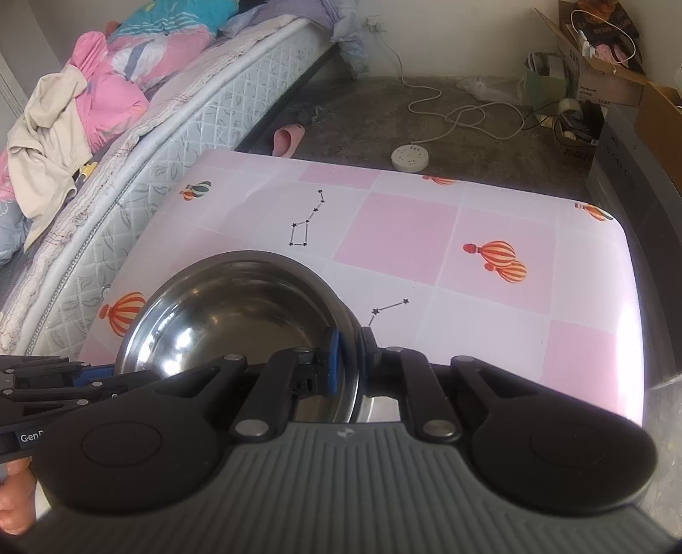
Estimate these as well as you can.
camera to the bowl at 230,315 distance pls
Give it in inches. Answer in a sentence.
The z-distance from the camera to the bowl at 230,315 is 7.6 inches.
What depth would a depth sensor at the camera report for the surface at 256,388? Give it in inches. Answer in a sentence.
The z-distance from the camera to the surface at 256,388 is 2.8 inches.
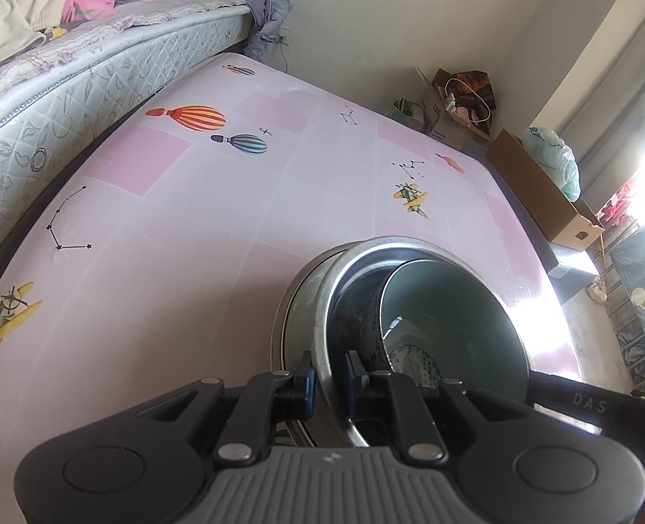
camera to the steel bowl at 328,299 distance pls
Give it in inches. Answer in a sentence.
The z-distance from the camera to the steel bowl at 328,299 is 5.9 inches.
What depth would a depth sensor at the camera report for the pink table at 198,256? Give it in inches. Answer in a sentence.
The z-distance from the camera to the pink table at 198,256 is 8.8 inches.
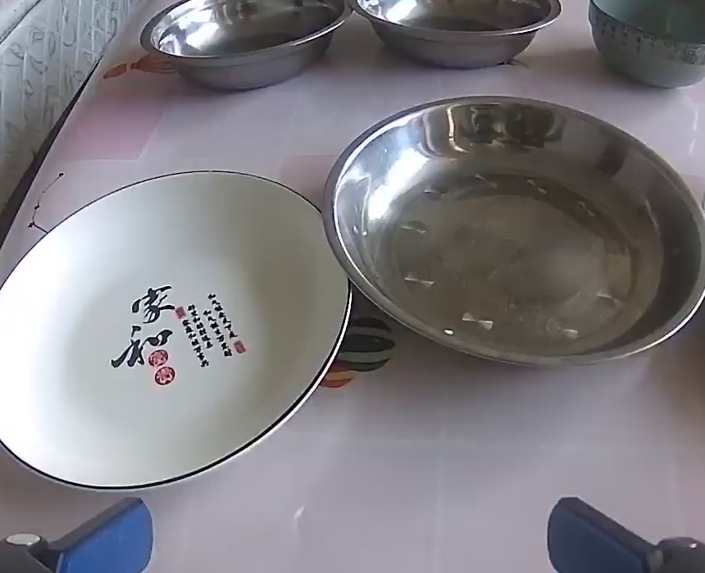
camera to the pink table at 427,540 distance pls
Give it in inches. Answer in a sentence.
The z-distance from the camera to the pink table at 427,540 is 8.7 inches.
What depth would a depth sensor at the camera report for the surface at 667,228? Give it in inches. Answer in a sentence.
The z-distance from the camera to the surface at 667,228 is 11.7 inches.
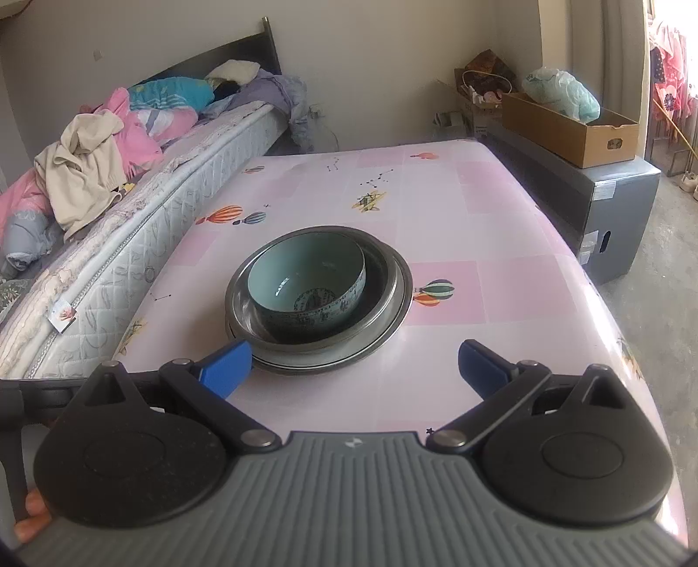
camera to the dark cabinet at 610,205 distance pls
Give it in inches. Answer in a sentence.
The z-distance from the camera to the dark cabinet at 610,205 is 26.1 inches.
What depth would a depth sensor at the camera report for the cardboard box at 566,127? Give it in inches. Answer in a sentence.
The z-distance from the camera to the cardboard box at 566,127 is 26.3 inches.
